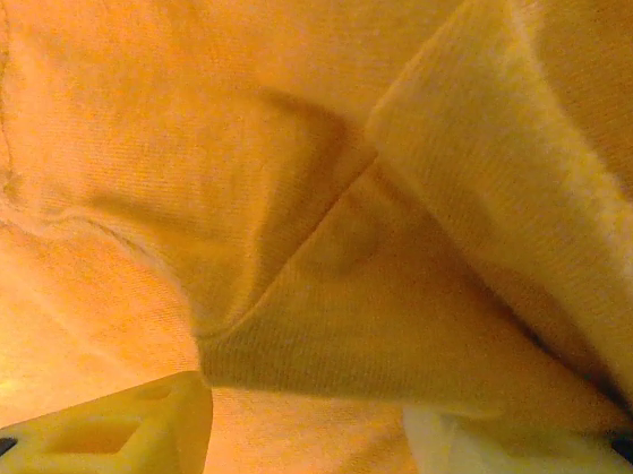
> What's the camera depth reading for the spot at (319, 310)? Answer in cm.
Around 8.5 cm.
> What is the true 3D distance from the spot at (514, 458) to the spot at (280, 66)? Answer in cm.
Around 7.8 cm.
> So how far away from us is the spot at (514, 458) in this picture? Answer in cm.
Around 6.6 cm.
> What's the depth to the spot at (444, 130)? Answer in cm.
Around 7.3 cm.
